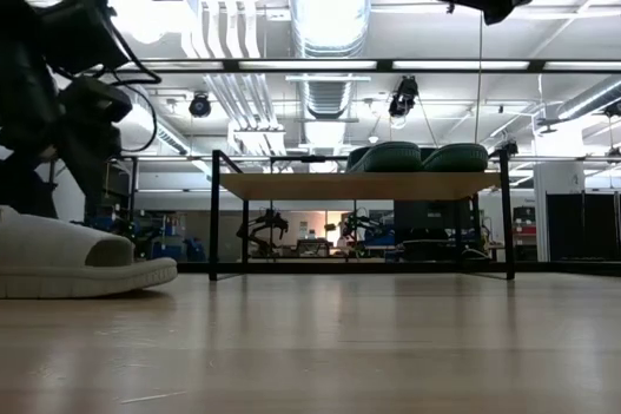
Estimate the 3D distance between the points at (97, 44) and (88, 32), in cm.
1.2
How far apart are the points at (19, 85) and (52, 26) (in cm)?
6.7
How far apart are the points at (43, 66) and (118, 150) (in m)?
0.104
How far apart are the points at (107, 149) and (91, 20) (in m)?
0.130
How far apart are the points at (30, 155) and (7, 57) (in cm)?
9.4
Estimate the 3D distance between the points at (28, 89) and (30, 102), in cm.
1.5
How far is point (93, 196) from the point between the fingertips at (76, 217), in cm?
3.3
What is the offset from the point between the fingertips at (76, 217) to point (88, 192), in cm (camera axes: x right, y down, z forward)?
2.1, -2.2, -1.5
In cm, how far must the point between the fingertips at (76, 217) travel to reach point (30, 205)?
4.6
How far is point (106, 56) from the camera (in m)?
0.406
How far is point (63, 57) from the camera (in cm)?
38.4
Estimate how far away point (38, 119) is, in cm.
35.5
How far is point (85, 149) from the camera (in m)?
0.353
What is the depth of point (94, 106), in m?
0.353
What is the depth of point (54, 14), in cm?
37.8
